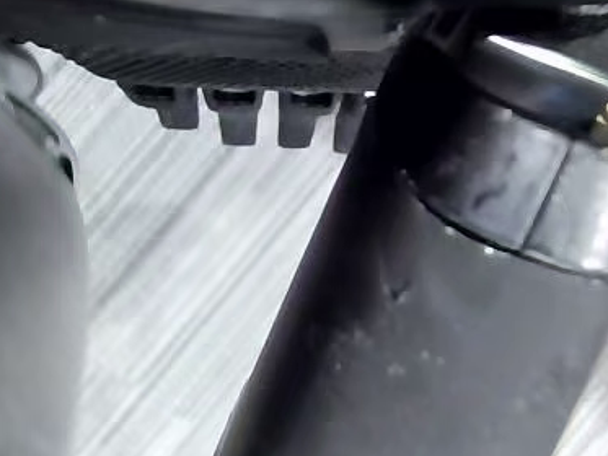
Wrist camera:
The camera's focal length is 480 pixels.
Point column 274, row 191 closer than point column 571, row 196? Reply YES or NO.
Answer: NO.
Point column 79, row 92 closer than point column 356, row 412? Reply YES or NO.
Answer: NO.
Point column 302, row 297 closer than point column 175, row 103? Reply YES or NO.
Answer: YES.
Estimate how far from the lens point column 458, row 49 is. [centimeters]
Answer: 5.6 cm.
